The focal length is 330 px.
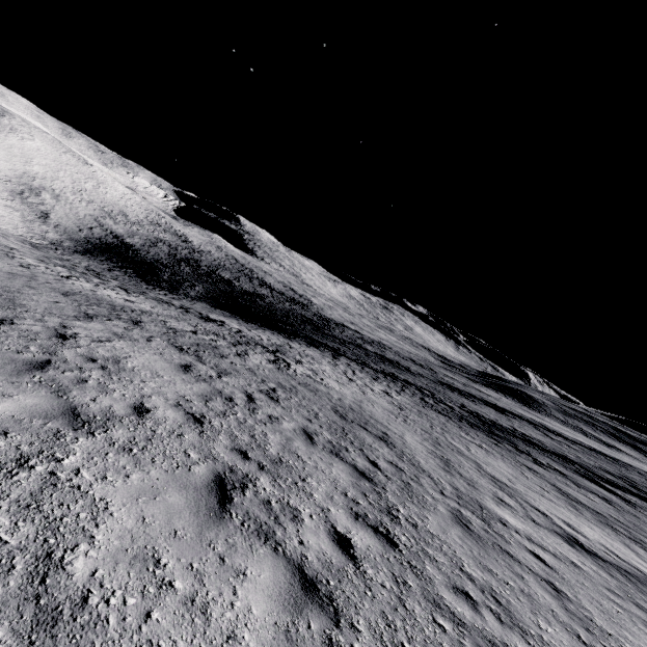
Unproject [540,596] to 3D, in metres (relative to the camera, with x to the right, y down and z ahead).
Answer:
(3.86, 4.85, 5.90)

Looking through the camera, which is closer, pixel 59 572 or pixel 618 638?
pixel 59 572

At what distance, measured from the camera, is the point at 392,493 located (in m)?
7.41

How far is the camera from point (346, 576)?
4214mm

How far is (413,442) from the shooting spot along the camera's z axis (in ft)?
43.9

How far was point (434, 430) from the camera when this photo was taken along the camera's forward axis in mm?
18361

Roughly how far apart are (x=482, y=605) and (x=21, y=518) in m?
5.88

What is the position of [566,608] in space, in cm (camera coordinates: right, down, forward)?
(435, 509, 594)

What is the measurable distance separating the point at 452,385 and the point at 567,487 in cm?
3481

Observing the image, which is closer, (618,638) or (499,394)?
(618,638)

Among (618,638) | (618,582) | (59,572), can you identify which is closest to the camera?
(59,572)

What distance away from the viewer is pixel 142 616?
2707 mm

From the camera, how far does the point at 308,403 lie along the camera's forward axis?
12210mm

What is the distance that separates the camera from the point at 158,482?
4.36 meters

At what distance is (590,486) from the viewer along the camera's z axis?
1978 centimetres

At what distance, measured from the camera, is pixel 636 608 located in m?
7.40

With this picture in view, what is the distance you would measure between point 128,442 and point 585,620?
8.26 metres

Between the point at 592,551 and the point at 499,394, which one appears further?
the point at 499,394

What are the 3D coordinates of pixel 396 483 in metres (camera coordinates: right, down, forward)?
(1.79, 3.93, 8.16)

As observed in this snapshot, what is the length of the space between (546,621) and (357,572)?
11.4ft

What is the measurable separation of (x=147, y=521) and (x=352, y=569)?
8.69ft

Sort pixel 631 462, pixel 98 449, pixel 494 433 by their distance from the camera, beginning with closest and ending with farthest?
pixel 98 449
pixel 494 433
pixel 631 462

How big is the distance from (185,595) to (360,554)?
2.65 meters
